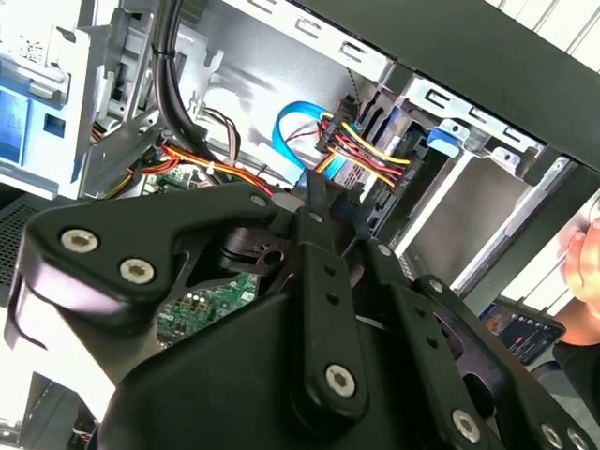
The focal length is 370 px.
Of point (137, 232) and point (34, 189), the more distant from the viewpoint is point (34, 189).
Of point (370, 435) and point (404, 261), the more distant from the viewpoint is point (404, 261).
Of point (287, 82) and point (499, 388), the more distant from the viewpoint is point (287, 82).
